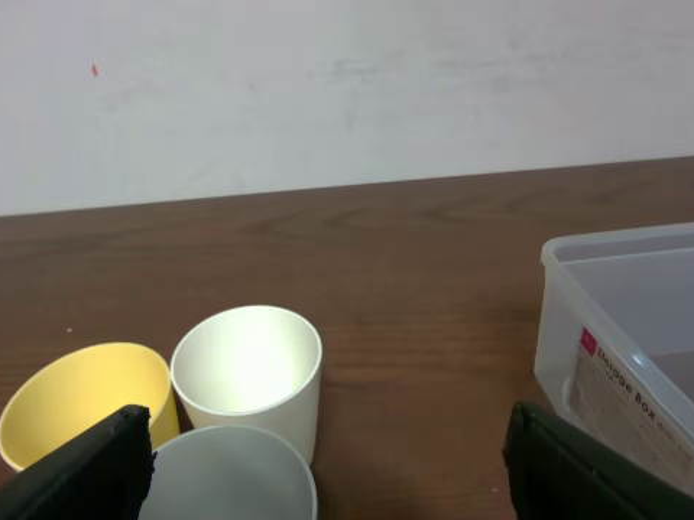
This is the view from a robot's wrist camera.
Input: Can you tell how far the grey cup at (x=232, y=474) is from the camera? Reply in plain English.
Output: It's 21.1 cm away.
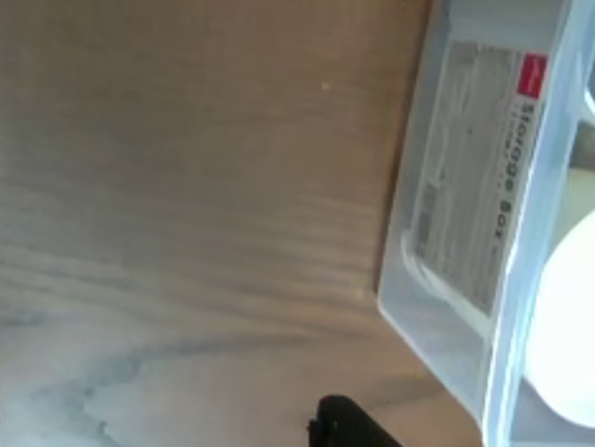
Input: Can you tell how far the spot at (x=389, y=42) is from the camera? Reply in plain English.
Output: It's 31.5 cm away.
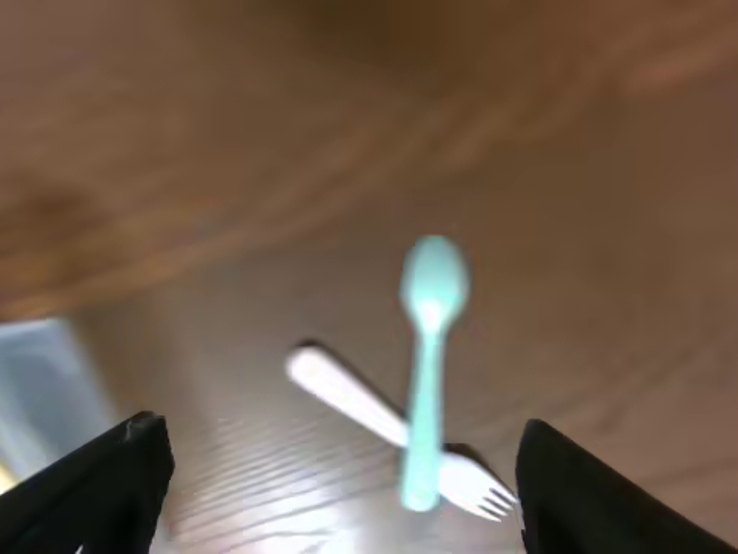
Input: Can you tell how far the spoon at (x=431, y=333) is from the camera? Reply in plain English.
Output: It's 29.5 cm away.
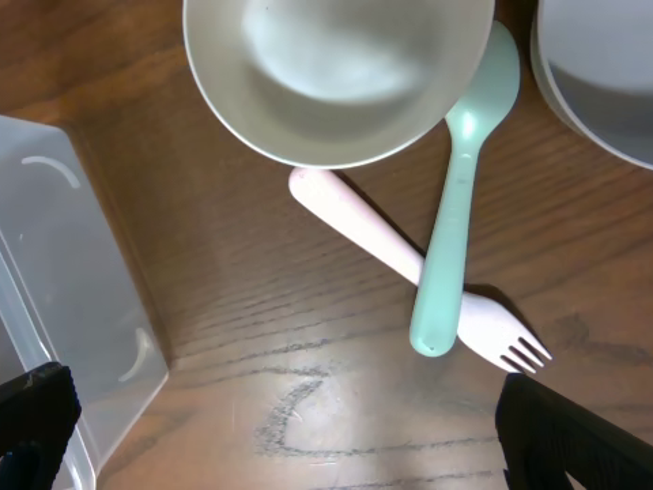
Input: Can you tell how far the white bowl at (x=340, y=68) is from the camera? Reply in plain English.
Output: It's 21.7 cm away.
